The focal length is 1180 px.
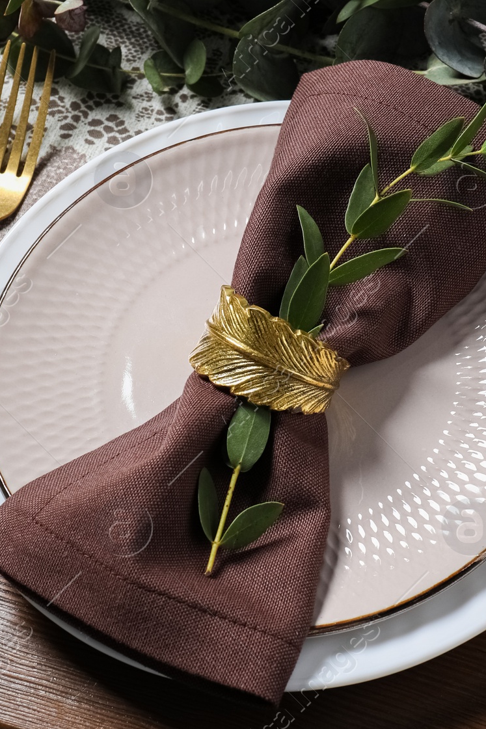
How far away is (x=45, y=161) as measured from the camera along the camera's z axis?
641mm

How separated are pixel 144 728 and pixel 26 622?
71mm

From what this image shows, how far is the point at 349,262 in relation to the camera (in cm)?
50

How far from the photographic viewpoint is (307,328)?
1.65ft

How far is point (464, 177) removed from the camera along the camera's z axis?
0.53 metres

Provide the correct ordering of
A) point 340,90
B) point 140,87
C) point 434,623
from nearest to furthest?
point 434,623, point 340,90, point 140,87

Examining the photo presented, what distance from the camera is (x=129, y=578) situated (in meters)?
0.46

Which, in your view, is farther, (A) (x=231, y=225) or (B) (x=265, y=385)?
(A) (x=231, y=225)

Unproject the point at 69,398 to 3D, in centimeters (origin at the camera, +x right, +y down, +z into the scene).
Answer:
(-8, 2, 53)

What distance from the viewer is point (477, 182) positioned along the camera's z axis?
1.74ft

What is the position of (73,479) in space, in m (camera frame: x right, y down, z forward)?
(-0.07, 0.05, 0.48)

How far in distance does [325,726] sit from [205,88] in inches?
13.8

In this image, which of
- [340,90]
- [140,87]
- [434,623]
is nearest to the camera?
[434,623]

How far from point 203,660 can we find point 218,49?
14.5 inches

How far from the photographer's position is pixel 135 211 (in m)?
0.57

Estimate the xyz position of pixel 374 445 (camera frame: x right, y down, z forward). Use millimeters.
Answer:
(57, 35, 508)

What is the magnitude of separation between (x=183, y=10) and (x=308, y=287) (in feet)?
0.79

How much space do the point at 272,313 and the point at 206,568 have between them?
12 centimetres

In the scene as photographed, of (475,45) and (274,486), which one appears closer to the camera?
(274,486)

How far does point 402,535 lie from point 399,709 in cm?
7

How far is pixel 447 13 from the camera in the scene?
1.99ft

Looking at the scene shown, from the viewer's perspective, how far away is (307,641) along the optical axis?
0.46m

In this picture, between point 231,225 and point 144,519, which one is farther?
point 231,225
